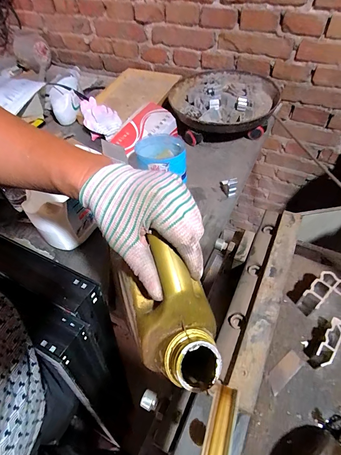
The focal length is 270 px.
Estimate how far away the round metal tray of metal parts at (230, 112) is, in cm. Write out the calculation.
Edges: (169, 106), (280, 96)
Physical span: about 35.6 cm
Span in the image = sqrt((280 - 169)^2 + (106 - 96)^2) = 111 px
Distance = focal length * physical span / span in the image = 270 * 35.6 / 111 = 86.6 cm
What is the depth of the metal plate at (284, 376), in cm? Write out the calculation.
Edges: (299, 355), (270, 387)
Physical span: about 4.6 cm
Span in the image = sqrt((299 - 270)^2 + (387 - 355)^2) = 43 px
Distance = focal length * physical span / span in the image = 270 * 4.6 / 43 = 28.9 cm
